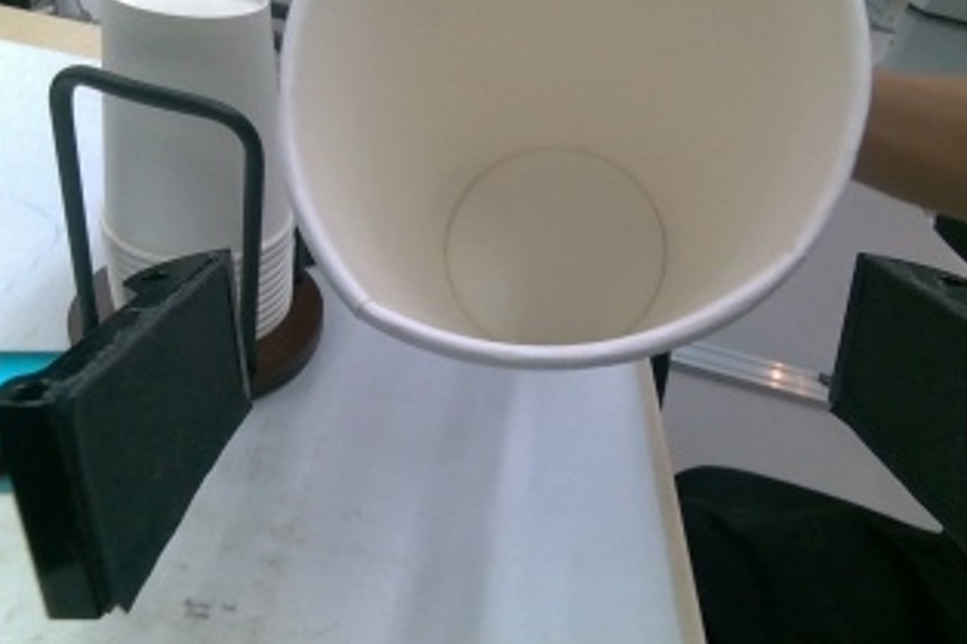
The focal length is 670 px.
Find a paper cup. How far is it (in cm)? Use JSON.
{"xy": [574, 69], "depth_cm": 13.5}
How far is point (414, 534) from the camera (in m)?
0.246
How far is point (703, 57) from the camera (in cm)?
11.2
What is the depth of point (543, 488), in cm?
27.5
